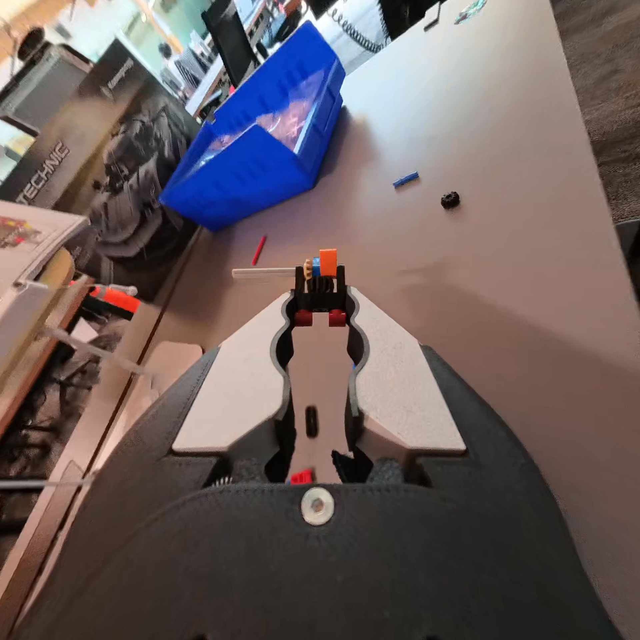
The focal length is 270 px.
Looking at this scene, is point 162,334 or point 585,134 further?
point 162,334

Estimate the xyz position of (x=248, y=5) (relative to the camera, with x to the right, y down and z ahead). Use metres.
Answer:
(-0.730, -3.226, 2.754)

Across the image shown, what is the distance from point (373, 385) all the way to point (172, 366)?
1.246 ft

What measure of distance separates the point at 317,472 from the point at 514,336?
0.499ft

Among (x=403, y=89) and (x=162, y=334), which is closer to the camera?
(x=403, y=89)

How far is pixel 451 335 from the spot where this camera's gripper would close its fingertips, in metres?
0.091

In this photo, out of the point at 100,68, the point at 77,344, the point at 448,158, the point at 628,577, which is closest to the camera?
the point at 628,577

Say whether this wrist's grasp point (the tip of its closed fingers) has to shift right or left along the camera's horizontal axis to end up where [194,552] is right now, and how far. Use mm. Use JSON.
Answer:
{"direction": "left", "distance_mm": 20}

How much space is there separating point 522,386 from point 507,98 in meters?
0.247

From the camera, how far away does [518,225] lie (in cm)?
17.8

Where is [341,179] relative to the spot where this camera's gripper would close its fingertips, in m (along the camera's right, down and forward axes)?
(0.027, -0.158, 0.180)

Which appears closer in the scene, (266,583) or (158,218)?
(266,583)

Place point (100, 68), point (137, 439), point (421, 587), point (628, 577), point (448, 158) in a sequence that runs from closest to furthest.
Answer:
point (421, 587), point (137, 439), point (628, 577), point (448, 158), point (100, 68)

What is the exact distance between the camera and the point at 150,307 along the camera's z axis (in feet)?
1.873

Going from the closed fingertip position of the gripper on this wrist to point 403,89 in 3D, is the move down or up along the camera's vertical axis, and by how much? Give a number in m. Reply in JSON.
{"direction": "up", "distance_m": 0.274}

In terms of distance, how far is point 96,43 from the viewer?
14.777 ft

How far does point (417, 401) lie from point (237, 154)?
36.6 cm

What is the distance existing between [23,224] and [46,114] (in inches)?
19.64

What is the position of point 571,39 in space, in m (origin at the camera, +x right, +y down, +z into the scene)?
(1.061, -1.187, 1.135)

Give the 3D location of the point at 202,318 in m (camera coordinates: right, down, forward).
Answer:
(-0.174, -0.003, 0.398)

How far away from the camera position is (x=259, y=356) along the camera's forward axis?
0.090m

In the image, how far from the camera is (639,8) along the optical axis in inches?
39.64

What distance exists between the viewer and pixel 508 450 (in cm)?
6.2

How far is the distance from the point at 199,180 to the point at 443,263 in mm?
364

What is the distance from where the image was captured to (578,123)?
18.3 centimetres

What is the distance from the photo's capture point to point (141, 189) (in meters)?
0.523

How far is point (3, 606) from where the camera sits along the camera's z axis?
1.254 feet
